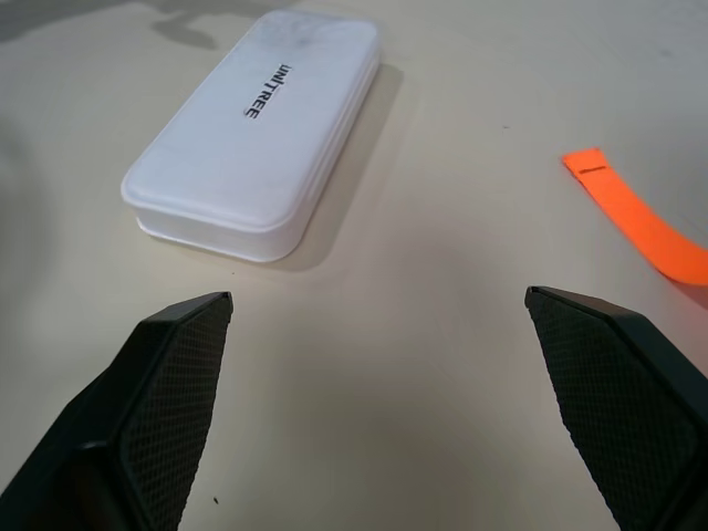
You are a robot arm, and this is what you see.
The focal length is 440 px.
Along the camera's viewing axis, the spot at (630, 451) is 6.7 cm out.
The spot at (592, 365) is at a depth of 7.6 cm.
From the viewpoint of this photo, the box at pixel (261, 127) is 21.2 cm away.
